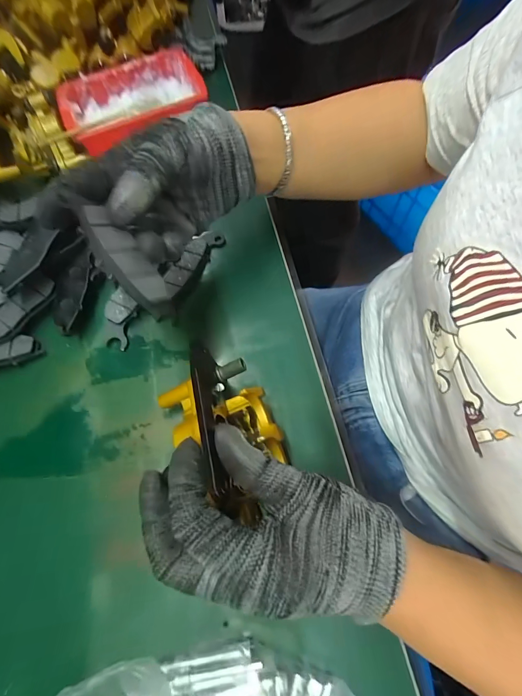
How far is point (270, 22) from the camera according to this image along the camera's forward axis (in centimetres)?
47.5

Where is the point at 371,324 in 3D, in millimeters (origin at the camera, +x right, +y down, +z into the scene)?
(118, -26, 341)

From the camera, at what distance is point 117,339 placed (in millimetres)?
287

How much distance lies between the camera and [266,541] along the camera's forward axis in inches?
6.13

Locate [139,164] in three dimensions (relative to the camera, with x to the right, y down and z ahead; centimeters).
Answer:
(-7.3, -11.1, 19.3)

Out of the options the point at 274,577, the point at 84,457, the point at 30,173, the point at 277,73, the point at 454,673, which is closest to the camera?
the point at 274,577

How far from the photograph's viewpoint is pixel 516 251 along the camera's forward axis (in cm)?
16.2

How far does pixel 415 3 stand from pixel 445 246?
38.4 centimetres

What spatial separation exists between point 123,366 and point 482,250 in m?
0.271

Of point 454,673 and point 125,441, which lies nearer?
point 454,673

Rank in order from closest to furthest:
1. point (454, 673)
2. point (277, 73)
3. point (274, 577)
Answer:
point (274, 577) → point (454, 673) → point (277, 73)

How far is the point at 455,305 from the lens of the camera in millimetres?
181

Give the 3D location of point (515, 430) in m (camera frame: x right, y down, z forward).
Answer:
(0.118, 0.038, 0.148)

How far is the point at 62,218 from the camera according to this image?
195mm

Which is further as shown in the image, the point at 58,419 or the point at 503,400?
the point at 58,419

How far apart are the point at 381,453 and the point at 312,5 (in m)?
0.551

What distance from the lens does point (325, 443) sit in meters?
0.249

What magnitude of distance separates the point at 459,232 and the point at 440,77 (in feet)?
0.578

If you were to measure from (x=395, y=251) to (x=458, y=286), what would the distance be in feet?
2.242

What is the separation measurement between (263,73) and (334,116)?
36.5cm

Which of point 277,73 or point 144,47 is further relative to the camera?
point 277,73

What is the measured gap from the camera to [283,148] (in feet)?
0.837

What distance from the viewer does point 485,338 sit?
166 mm
